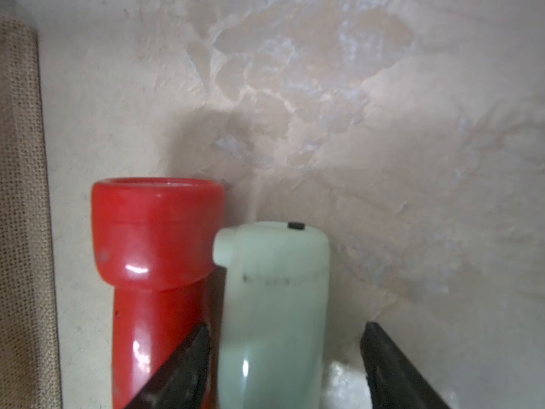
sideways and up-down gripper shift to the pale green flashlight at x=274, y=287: left: 0.4 centimetres, up: 3.1 centimetres
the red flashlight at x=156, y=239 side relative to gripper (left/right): left
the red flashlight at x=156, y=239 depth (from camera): 8.2 centimetres
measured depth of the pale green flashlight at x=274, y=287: 7.7 centimetres
